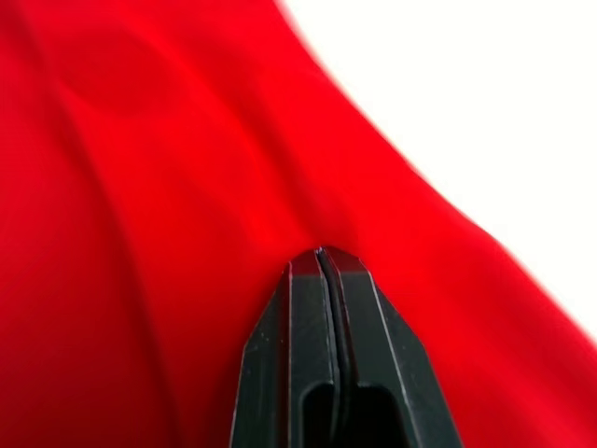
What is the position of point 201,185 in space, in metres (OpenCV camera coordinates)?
(-0.026, -0.010, 0.099)

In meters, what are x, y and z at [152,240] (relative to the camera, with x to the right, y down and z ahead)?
(-0.035, 0.004, 0.087)

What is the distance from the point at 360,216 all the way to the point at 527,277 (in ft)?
0.14

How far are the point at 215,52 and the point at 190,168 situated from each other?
4.5cm

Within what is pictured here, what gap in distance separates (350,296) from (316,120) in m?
0.06

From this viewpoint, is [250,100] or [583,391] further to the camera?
[250,100]

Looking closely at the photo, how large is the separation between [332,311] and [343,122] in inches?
2.57

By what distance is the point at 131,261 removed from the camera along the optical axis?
84 mm

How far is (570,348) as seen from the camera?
0.270 ft

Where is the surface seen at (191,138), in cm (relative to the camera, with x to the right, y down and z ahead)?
(-3.1, -2.4, 10.6)

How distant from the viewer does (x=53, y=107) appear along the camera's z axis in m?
0.10

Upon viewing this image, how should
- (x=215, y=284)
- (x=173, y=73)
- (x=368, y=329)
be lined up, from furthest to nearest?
(x=173, y=73)
(x=215, y=284)
(x=368, y=329)

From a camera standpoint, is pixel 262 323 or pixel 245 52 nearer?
pixel 262 323

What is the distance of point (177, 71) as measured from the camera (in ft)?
0.38

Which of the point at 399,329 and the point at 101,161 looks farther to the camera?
the point at 101,161

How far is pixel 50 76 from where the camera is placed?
0.357 feet

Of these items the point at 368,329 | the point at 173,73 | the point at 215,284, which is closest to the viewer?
the point at 368,329

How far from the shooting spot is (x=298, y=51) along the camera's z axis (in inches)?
4.91

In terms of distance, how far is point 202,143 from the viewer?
105 millimetres

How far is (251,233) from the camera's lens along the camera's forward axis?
9.5 cm

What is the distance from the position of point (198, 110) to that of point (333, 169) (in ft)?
0.15

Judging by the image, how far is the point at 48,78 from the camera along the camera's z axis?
0.11 meters

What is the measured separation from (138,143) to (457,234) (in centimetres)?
9.1
